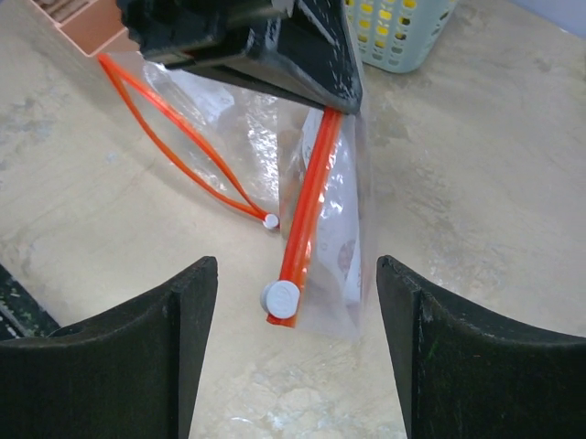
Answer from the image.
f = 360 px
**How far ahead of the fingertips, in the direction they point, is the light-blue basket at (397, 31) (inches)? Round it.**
13 inches.

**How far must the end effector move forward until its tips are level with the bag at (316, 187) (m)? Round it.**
0.03 metres.

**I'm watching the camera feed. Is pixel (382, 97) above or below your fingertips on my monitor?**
Above.

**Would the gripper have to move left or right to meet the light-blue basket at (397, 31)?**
Right.

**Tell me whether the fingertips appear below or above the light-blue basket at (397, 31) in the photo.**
Below.

